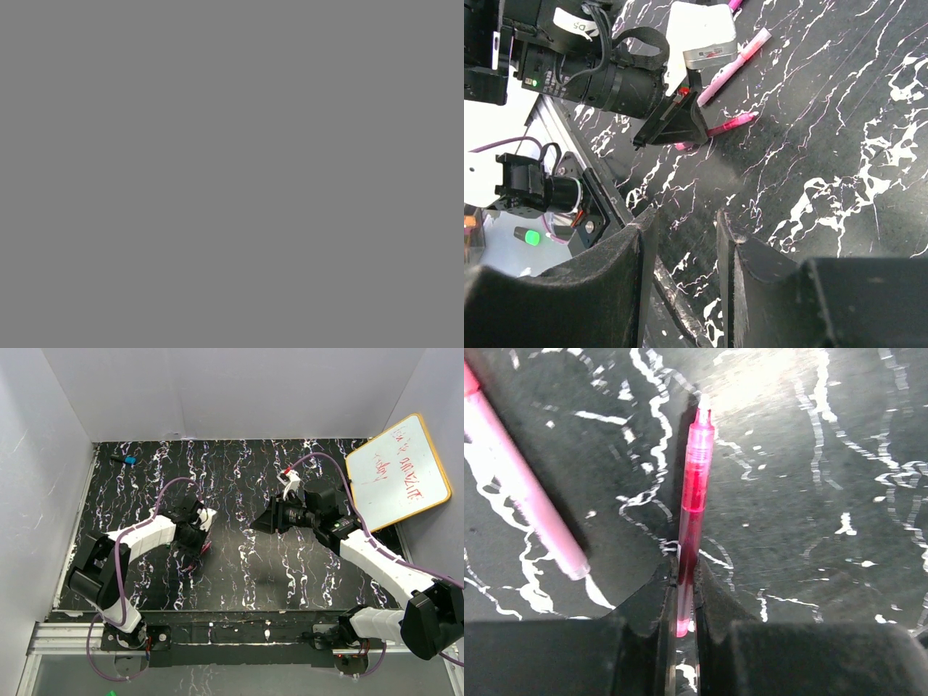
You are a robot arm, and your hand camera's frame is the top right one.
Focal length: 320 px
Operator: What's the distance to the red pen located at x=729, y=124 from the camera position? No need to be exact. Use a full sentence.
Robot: The red pen located at x=729, y=124 is at a depth of 371 mm.
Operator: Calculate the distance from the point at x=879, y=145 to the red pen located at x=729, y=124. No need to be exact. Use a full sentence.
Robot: The actual distance between the point at x=879, y=145 and the red pen located at x=729, y=124 is close to 160 mm.
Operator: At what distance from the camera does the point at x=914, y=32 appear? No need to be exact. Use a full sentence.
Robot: The distance between the lens and the point at x=914, y=32 is 269 mm.
